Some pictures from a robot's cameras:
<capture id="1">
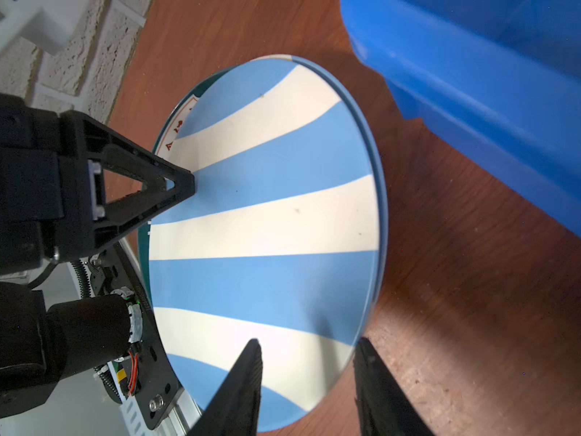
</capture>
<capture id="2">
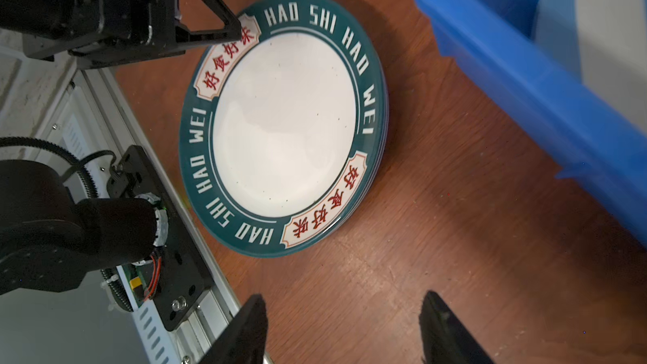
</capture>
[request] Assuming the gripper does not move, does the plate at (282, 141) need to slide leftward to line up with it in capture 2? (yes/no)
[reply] no
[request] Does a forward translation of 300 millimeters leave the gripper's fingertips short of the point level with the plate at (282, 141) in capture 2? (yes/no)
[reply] no
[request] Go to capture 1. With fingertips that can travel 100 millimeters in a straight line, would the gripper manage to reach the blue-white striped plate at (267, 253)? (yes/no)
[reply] yes
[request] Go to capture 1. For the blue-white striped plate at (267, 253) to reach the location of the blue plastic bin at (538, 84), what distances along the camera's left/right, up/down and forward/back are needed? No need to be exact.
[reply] right by 64 millimeters / up by 43 millimeters / back by 92 millimeters
